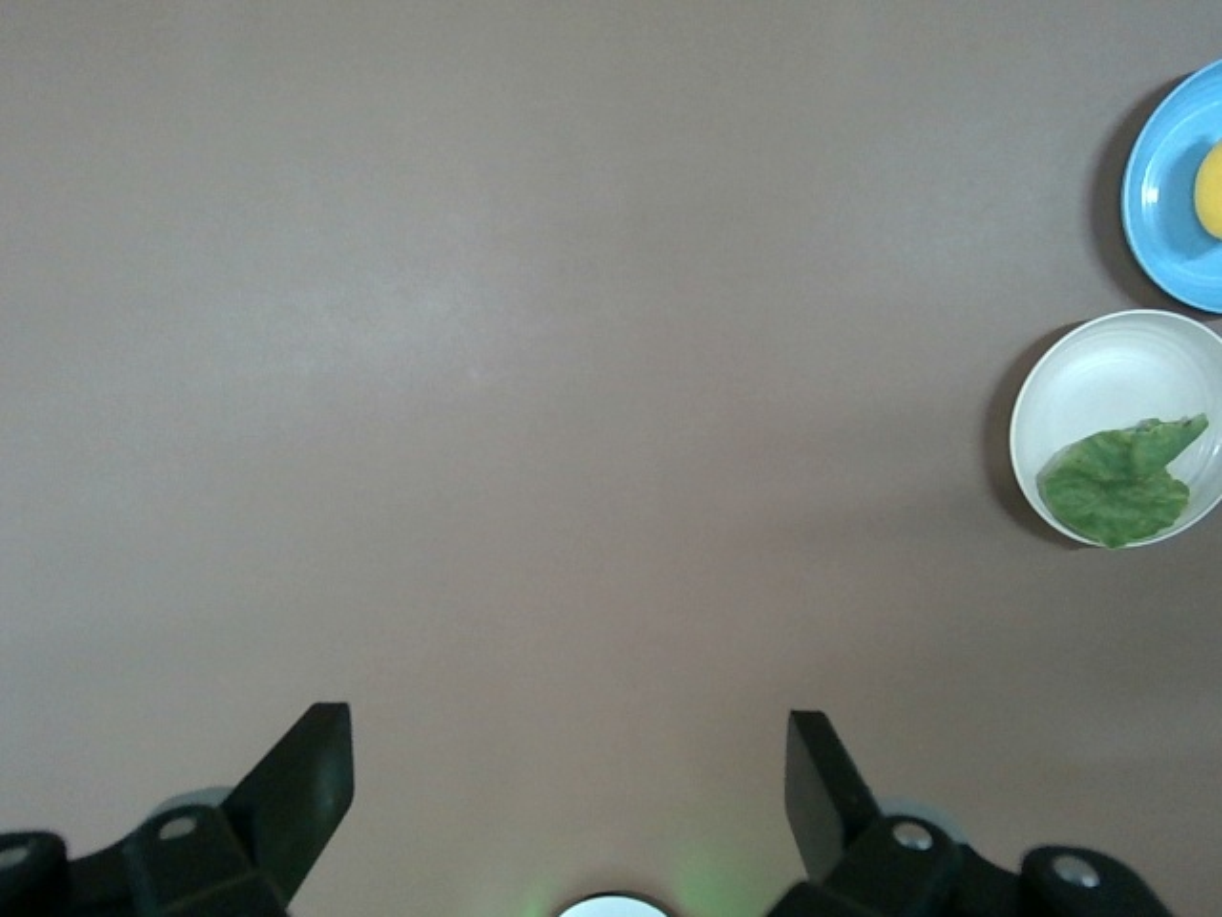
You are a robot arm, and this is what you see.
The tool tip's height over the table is 0.49 m.
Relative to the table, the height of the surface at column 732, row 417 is 0.00 m.
